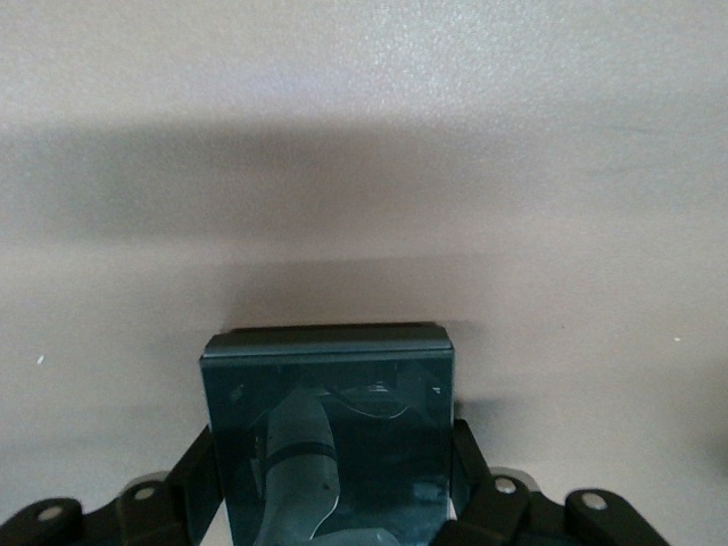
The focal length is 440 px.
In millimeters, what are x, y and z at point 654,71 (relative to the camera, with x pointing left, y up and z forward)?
(-73, 52, 111)

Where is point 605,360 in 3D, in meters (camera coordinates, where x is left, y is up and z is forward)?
(-0.076, -0.027, 0.139)

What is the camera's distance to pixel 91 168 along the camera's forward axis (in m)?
0.116

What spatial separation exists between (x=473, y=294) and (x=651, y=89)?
0.070m

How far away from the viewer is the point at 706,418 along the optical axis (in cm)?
14.7

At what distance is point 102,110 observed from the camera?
111mm

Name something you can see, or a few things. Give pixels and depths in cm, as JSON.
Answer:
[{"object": "black phone", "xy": [330, 411], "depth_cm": 12.7}]

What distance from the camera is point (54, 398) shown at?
0.456ft

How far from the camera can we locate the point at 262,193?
0.119m

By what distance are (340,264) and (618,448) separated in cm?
11.6

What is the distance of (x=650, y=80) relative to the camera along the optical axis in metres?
0.112

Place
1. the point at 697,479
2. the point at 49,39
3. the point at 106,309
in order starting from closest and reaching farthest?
the point at 49,39 < the point at 106,309 < the point at 697,479

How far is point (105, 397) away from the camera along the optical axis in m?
0.139

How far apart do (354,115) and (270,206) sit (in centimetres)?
3.3

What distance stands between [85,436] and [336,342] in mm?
93

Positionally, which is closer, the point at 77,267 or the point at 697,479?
the point at 77,267

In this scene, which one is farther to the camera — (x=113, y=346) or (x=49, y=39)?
(x=113, y=346)

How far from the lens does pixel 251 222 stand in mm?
122
